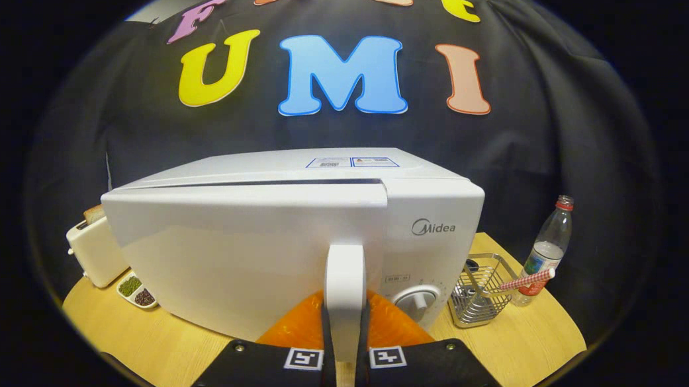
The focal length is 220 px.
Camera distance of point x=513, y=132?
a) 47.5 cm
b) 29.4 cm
a
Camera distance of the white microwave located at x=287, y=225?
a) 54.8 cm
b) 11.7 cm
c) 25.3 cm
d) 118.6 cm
b
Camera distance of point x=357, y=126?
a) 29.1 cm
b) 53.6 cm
b
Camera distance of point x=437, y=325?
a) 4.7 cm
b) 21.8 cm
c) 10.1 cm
b
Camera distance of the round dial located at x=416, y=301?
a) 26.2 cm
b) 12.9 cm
b
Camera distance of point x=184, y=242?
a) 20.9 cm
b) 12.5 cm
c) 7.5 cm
b
